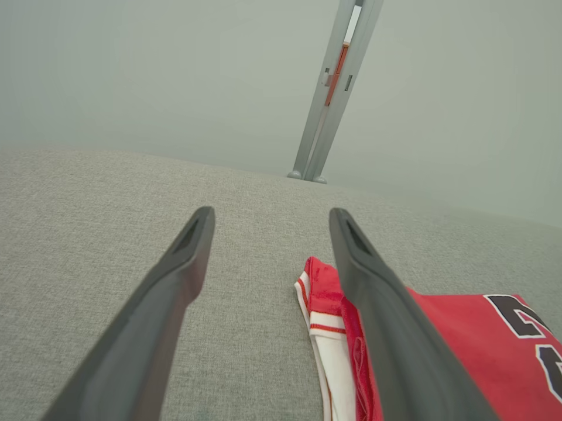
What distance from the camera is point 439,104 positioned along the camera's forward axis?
0.69 meters

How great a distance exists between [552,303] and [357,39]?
1.814 ft

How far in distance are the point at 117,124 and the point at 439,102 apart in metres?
0.77

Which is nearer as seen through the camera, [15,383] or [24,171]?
[15,383]

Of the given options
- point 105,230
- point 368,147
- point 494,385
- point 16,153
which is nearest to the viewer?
point 494,385

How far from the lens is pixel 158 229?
268 mm

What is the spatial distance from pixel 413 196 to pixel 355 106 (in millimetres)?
328

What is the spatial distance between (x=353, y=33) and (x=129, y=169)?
0.53m

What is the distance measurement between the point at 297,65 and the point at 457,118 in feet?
1.38

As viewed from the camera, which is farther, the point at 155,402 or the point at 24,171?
the point at 24,171

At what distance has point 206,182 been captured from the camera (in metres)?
0.37

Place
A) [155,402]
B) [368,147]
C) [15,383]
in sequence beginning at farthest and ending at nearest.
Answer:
[368,147], [15,383], [155,402]

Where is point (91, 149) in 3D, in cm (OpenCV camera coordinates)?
(-27.3, -8.8, 38.7)

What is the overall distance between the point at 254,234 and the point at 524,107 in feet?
2.64

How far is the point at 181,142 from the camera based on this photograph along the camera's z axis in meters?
0.69

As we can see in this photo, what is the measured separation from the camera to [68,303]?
0.623 ft

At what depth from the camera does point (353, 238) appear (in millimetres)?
90

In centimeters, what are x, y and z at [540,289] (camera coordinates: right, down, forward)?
(30.5, 9.3, 34.4)

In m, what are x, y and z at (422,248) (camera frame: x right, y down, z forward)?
(0.170, 0.045, 0.352)

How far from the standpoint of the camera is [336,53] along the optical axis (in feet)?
1.99

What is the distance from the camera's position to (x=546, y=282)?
0.36m

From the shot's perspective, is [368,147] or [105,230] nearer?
[105,230]

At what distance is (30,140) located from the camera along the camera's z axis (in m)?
0.64
